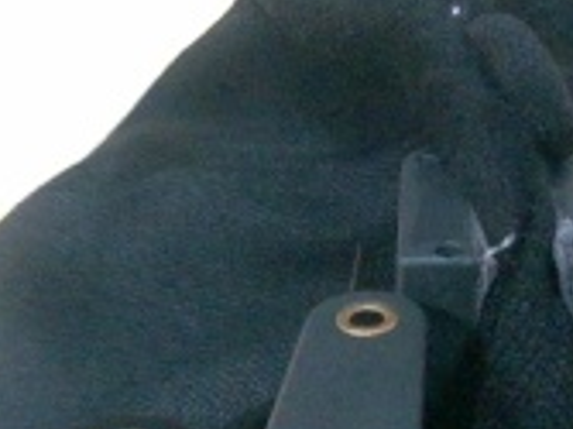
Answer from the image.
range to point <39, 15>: 27.1 centimetres
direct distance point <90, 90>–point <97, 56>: 1.4 centimetres
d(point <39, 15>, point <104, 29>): 2.4 centimetres
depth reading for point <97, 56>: 25.8 centimetres
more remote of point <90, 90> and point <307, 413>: point <90, 90>
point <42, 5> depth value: 27.3 centimetres
